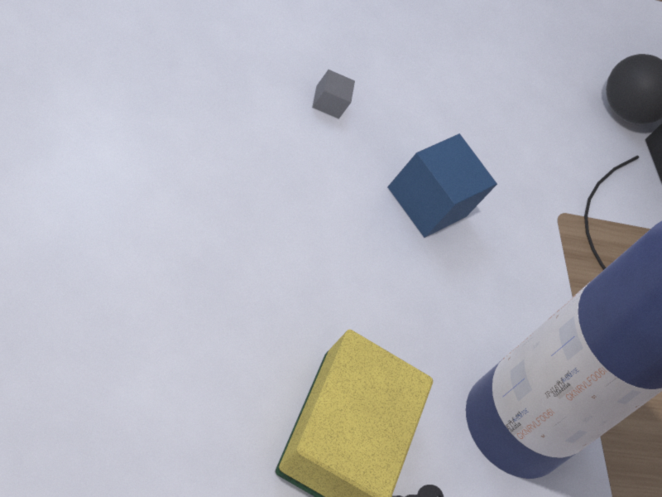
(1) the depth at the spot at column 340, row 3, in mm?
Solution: Depth: 1307mm.
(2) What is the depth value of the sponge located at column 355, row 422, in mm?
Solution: Estimated at 1040mm.
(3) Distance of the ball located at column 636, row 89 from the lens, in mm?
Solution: The camera is 1344mm from the ball located at column 636, row 89.
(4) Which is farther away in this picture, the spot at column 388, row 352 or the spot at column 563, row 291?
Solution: The farther one is the spot at column 563, row 291.
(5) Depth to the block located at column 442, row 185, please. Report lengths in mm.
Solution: Depth: 1175mm.
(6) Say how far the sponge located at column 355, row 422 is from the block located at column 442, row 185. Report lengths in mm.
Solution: The distance is about 227mm.
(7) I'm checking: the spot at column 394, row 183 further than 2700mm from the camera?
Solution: No
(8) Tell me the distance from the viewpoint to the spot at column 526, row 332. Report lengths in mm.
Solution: About 1206mm.
